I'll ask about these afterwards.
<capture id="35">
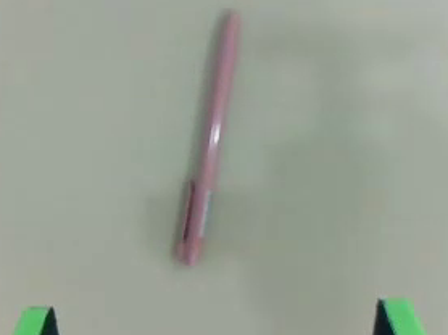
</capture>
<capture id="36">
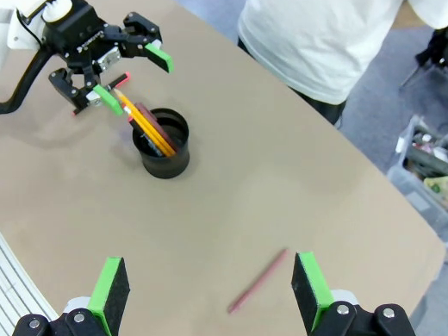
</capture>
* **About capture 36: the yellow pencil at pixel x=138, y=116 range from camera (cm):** 44.0
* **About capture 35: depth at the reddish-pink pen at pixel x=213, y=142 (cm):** 31.2
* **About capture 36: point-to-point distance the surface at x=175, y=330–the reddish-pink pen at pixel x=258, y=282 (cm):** 15.5
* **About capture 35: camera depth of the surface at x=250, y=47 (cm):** 31.2
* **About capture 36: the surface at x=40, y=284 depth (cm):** 44.0
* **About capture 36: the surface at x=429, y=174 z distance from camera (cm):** 144.9
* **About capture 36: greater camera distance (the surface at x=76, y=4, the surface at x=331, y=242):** surface at x=331, y=242
